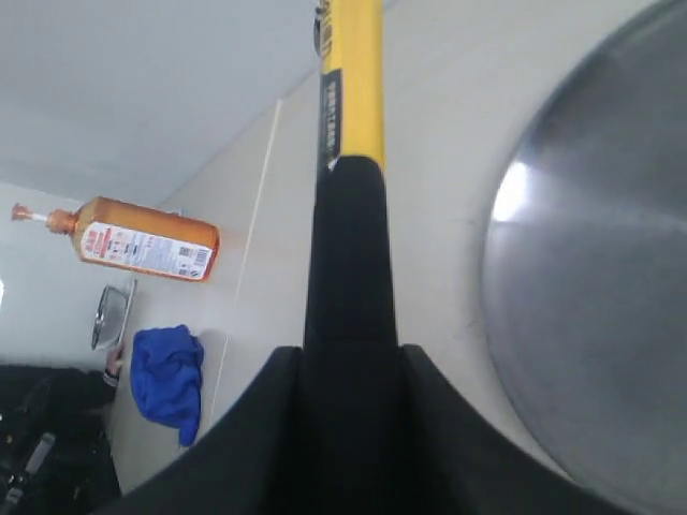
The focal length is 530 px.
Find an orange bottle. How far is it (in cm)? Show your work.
Location: (113, 233)
Edge pixels: (108, 265), (120, 201)
Span in pixels = sqrt((120 - 108)^2 + (265 - 201)^2) = 65 px
Actual span: about 9.9 cm
Depth = focal length * actual span / span in pixels = 530 * 9.9 / 65 = 80.7 cm
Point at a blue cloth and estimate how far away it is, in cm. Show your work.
Location: (167, 354)
Edge pixels: (164, 424), (169, 328)
Span in pixels = sqrt((169 - 164)^2 + (424 - 328)^2) = 96 px
Actual span: about 14.3 cm
Depth = focal length * actual span / span in pixels = 530 * 14.3 / 96 = 78.9 cm
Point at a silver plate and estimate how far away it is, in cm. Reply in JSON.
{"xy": [585, 278], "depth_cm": 23.2}
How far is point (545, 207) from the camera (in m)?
0.258
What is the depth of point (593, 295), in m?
0.226
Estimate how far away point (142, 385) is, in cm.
77.4
